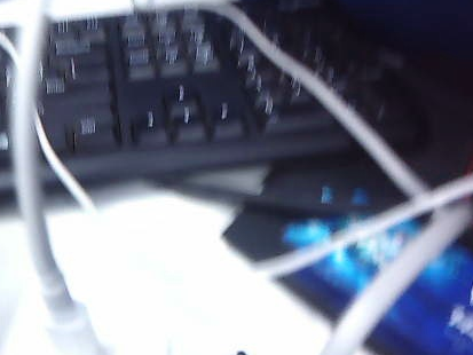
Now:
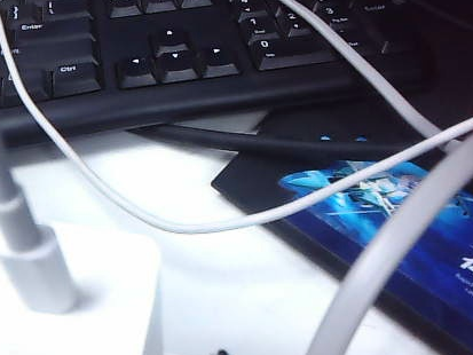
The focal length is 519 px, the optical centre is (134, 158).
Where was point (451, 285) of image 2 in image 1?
[439, 341]
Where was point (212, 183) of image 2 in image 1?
[222, 236]
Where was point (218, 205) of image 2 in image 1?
[226, 256]
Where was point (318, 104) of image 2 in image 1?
[319, 164]
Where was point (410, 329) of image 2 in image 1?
out of view
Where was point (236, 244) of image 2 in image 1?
[242, 295]
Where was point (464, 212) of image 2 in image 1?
[452, 270]
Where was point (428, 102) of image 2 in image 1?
[421, 164]
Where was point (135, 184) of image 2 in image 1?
[149, 236]
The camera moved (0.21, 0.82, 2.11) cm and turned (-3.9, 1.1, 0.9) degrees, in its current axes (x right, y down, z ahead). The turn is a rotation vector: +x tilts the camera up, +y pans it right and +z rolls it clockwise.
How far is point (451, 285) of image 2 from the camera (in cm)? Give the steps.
Match in image 1: (439, 341)
Lens distortion: small
With the camera's turn undone = (439, 341) rotated by (3.9, -1.1, -0.9) degrees = (422, 296)
Parallax in x = 422 - 451 = -29 px
Pixels from centre = 422 - 134 = 288 px
Depth = (focal length · move right - pixels from centre · move ahead) / parallax = (519 · 0.21 - 288 · 2.11) / (-29) = (108.99 - 607.68) / (-29) = -498.69 / (-29) = 17.2 cm
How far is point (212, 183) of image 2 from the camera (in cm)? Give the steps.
Match in image 1: (222, 236)
Lens distortion: small
With the camera's turn undone = (222, 236) rotated by (3.9, -1.1, -0.9) degrees = (212, 199)
Parallax in y = 199 - 183 = 16 px
Pixels from centre = 199 - 158 = 41 px
Depth = (focal length · move down - pixels from centre · move ahead) / parallax = (519 · 0.82 - 41 · 2.11) / 16 = (425.58 - 86.51) / 16 = 339.07 / 16 = 21.2 cm
